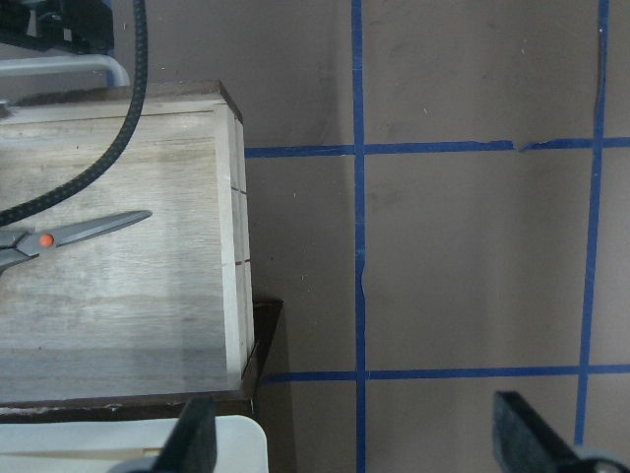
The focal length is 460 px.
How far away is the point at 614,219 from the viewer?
0.464 meters

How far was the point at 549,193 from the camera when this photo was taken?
0.461 m

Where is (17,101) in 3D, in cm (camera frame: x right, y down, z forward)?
(-19.3, -8.8, 29.4)

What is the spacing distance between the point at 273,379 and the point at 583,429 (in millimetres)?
343

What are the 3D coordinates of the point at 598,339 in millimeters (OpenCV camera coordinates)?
(300, 107, 482)

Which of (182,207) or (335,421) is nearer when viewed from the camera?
(182,207)

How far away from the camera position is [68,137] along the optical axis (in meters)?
0.332

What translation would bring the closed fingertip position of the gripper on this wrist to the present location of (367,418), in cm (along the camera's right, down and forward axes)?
(4.4, 13.8, 33.7)

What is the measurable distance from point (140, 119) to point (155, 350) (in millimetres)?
174

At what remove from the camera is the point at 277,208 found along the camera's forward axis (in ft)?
1.534

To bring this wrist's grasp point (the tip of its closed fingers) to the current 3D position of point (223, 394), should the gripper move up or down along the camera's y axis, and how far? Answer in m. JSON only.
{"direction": "down", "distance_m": 0.039}

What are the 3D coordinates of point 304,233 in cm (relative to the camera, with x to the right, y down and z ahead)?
(-1.2, -0.5, 47.1)

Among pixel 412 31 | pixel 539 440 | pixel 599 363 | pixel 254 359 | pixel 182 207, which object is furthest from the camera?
pixel 599 363

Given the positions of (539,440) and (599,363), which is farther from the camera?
(599,363)

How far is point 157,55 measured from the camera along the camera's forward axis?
44.7 cm

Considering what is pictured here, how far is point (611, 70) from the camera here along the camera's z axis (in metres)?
0.444

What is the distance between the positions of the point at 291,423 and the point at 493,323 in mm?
241

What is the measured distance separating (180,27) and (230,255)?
0.878ft

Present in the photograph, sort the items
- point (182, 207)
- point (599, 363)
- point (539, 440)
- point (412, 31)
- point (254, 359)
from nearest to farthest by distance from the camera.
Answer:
point (539, 440) < point (254, 359) < point (182, 207) < point (412, 31) < point (599, 363)

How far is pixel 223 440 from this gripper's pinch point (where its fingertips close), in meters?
0.143

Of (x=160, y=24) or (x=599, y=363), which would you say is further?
(x=599, y=363)

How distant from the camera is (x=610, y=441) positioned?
1.636ft

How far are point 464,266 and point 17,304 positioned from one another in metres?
0.405

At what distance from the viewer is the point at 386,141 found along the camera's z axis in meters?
0.456

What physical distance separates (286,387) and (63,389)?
21.9cm

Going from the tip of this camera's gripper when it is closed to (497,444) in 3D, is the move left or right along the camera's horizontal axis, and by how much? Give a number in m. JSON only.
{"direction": "right", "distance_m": 0.045}

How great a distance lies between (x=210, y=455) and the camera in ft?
0.455
